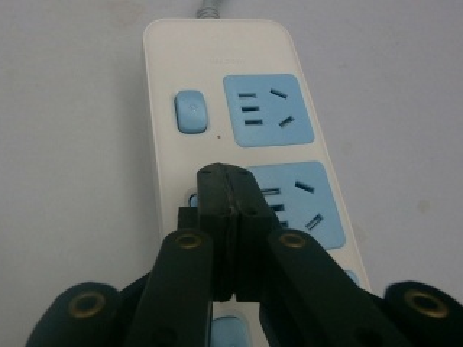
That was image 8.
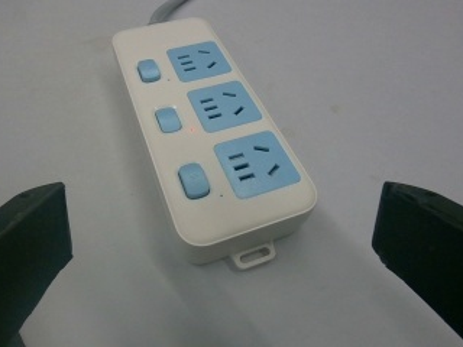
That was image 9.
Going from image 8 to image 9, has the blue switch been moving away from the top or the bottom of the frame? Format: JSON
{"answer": "the top"}

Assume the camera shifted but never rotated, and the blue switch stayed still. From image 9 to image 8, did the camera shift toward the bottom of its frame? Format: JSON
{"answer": "yes"}

